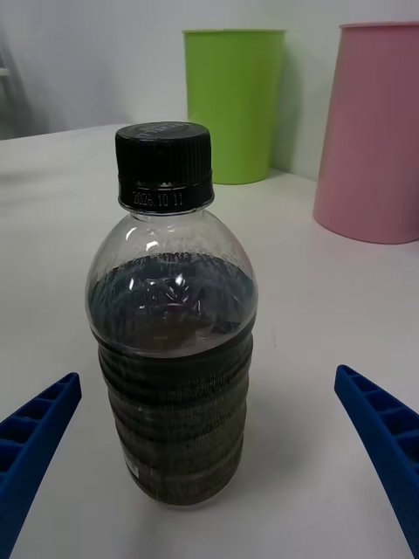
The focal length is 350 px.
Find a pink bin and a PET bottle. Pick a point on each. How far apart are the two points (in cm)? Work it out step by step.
Pink bin: at (371, 131), depth ≈ 36.5 cm
PET bottle: at (170, 350), depth ≈ 11.4 cm
Difference across the image ≈ 26.4 cm
Depth difference = 36.5 - 11.4 = 25.1 cm
Straight-line distance = sqrt(difference across the image^2 + depth difference^2) = sqrt(26.4^2 + 25.1^2) = 36.4 cm
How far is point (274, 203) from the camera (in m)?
0.53
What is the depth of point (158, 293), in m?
0.11
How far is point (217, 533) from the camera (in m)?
0.17
